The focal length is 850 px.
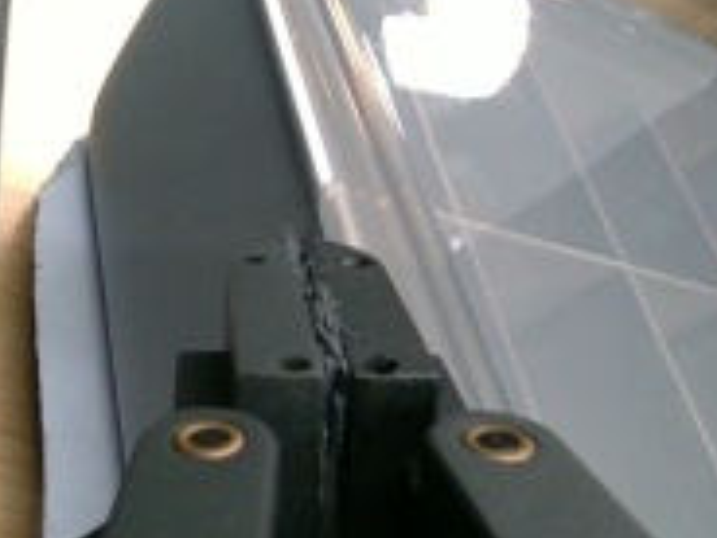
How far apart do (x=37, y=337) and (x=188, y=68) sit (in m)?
0.07

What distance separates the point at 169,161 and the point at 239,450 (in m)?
0.11

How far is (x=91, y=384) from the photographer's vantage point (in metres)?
0.17

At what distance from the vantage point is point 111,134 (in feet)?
0.62

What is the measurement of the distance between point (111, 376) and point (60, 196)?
4.8 cm

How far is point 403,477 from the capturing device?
0.08 meters

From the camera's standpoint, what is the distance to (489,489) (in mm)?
69

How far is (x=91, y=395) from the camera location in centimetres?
17.0

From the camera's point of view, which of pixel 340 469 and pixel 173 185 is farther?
pixel 173 185

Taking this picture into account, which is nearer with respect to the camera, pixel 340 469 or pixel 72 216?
pixel 340 469

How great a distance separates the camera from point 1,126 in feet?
0.71

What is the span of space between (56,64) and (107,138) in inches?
2.76

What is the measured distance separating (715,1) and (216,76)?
2.04m

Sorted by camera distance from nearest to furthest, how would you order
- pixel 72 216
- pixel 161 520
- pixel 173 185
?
pixel 161 520, pixel 173 185, pixel 72 216

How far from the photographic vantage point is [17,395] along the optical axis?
178mm

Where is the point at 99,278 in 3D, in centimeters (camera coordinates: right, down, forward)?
(-5.8, 0.2, 18.4)

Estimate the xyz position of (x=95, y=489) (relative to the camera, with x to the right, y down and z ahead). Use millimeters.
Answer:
(-52, 43, 159)

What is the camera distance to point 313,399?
80 mm

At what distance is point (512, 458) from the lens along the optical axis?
0.07 meters

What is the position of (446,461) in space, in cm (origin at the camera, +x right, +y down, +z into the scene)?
(0.7, 1.6, 7.2)

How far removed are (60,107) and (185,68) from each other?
85mm

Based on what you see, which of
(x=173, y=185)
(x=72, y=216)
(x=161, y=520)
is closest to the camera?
(x=161, y=520)
